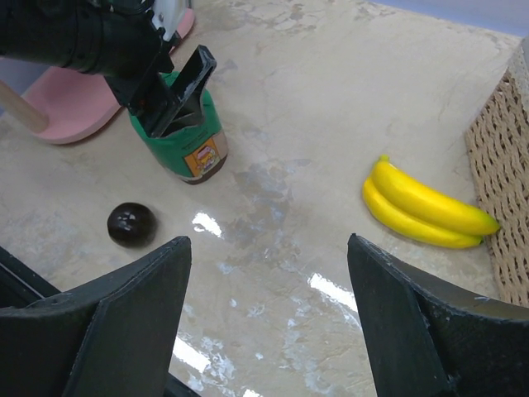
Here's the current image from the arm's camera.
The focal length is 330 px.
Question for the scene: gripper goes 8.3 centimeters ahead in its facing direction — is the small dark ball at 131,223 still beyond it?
yes
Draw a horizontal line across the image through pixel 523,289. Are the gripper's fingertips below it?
no
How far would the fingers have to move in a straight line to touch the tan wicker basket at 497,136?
36.9 centimeters
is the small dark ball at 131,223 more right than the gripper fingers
no
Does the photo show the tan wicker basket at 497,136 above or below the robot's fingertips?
above
